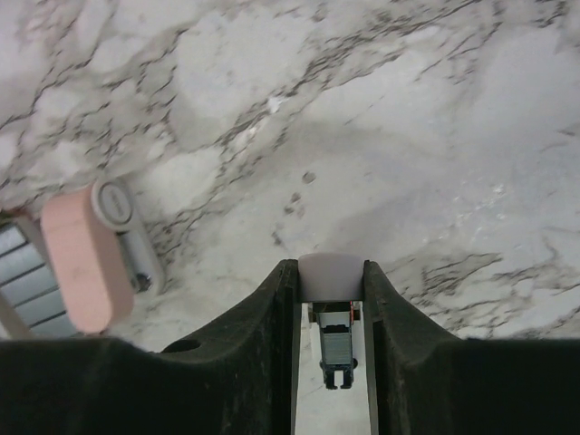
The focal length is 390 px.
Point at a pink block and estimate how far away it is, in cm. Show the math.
Position in the image: (83, 248)
Opposite edges: (66, 194), (107, 326)
Apparent size = sqrt((107 - 66)^2 + (326 - 194)^2) = 138 px
Real size ≈ 6.1 cm
Distance from the camera = focal length * real size / apparent size = 390 * 6.1 / 138 = 17.2 cm
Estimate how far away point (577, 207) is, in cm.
18.4
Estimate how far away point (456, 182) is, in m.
0.185
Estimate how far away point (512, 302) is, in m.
0.199
